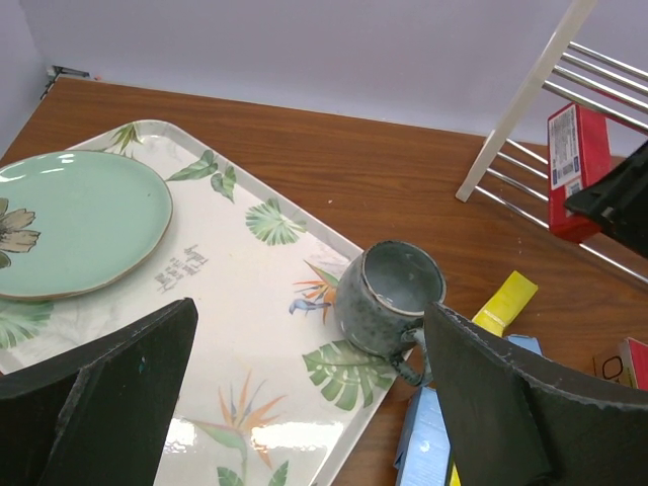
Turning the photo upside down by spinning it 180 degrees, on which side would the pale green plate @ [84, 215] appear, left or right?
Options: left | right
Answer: right
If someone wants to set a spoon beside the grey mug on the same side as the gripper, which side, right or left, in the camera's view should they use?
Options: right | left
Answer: left
